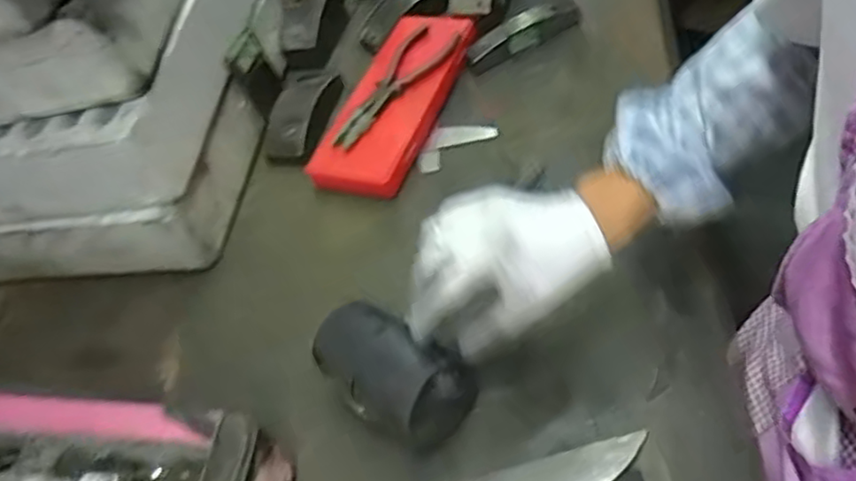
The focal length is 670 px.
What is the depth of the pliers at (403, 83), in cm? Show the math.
Edges: (334, 145), (460, 33)
Real size parallel to the image plane: about 18.4 cm
Size in the image = sqrt((460 - 334)^2 + (145 - 33)^2) = 169 px
Depth = focal length * real size / size in the image = 670 * 18.4 / 169 = 72.9 cm
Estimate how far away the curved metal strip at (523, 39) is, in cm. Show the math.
Edges: (467, 59), (577, 7)
Real size parallel to the image plane: about 14.1 cm
Size in the image = sqrt((577 - 467)^2 + (59 - 7)^2) = 122 px
Depth = focal length * real size / size in the image = 670 * 14.1 / 122 = 77.4 cm
